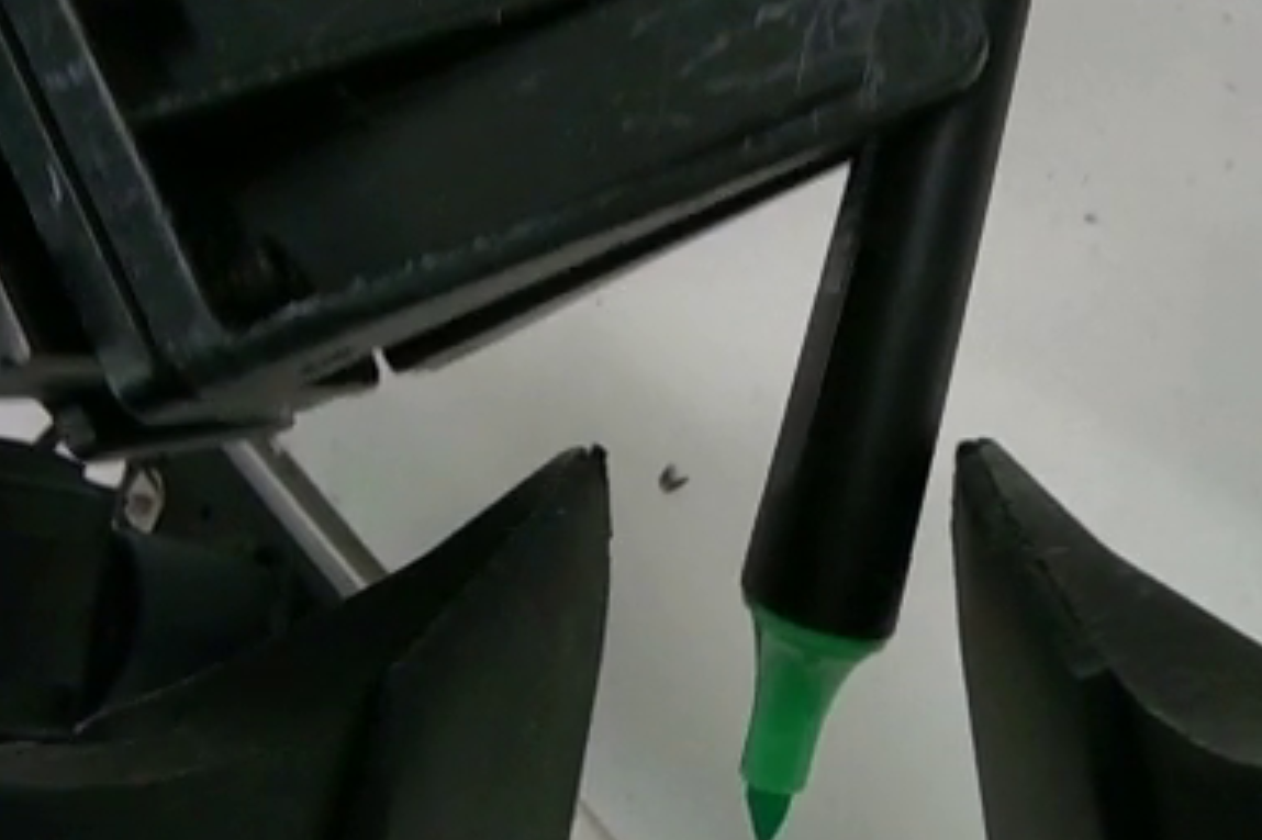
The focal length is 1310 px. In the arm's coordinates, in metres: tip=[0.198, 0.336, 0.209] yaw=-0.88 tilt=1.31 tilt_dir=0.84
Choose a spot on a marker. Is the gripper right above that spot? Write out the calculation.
Marker: pixel (831, 548)
Spot straight below the gripper: (781, 470)
Offset right in the picture: about 0.011 m
Offset up in the picture: about -0.012 m
Picture right, in the arm's axes = (cos(yaw), sin(yaw)) = (cos(-0.88), sin(-0.88)) = (0.637, -0.771)
Picture up, in the arm's axes = (-sin(yaw), cos(yaw)) = (0.771, 0.637)
Move = offset right * picture right + offset up * picture up = 0.011 * (0.637, -0.771) + (-0.012) * (0.771, 0.637) = (-0.002, -0.016) m
Target = tip + move = (0.198, 0.336) + (-0.002, -0.016) = (0.196, 0.320) m
Distance to move = sqrt((-0.002)^2 + (-0.016)^2) = 0.016 m
Lined up (within 0.02 m)? 0.016 < 0.02, so yes
